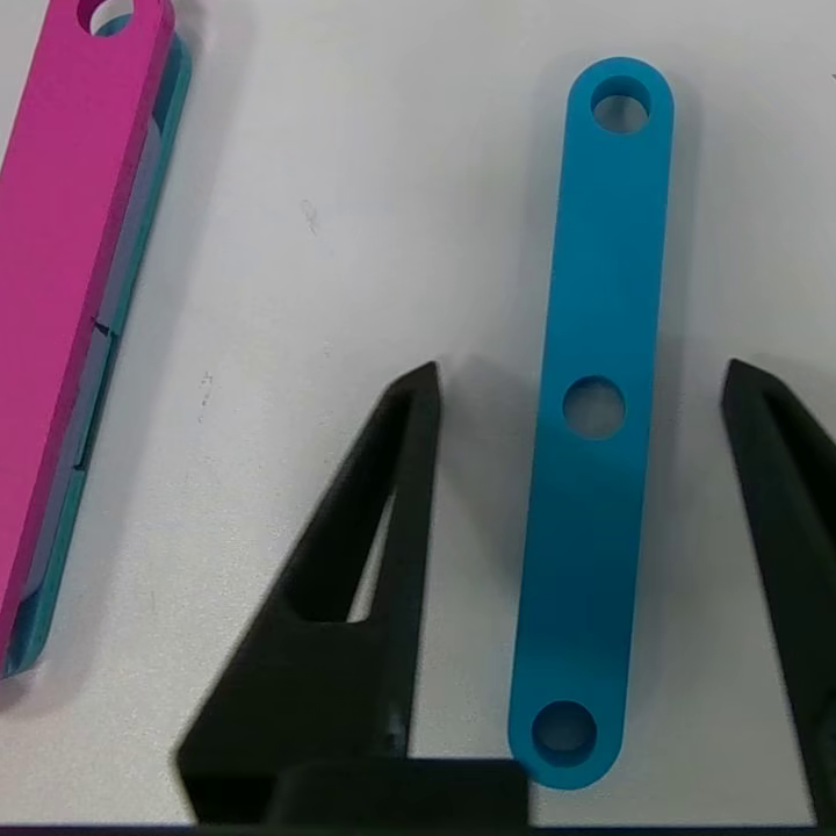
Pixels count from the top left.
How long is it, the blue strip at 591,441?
Approximately 11.1 centimetres.
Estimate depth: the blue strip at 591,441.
Its depth is about 11.3 centimetres.
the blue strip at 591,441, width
I'd estimate 1.7 centimetres.
